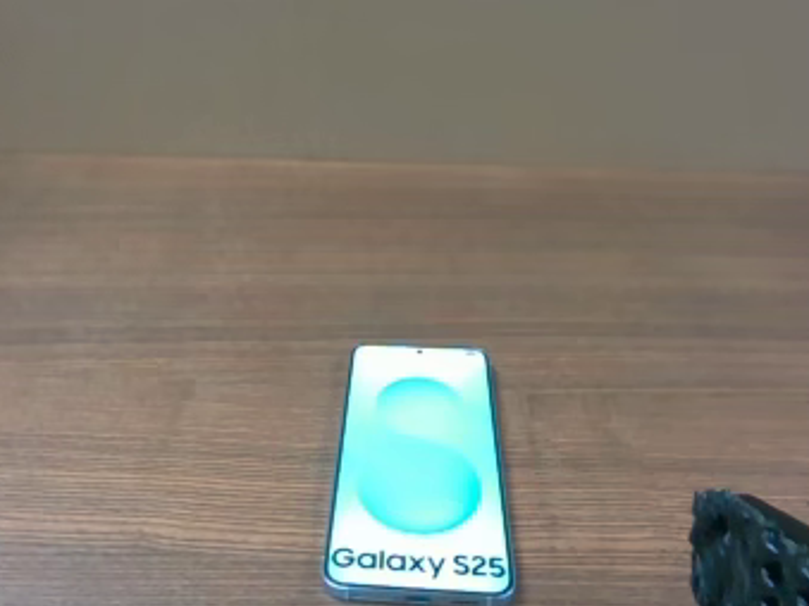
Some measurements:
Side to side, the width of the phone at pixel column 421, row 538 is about 7 centimetres.
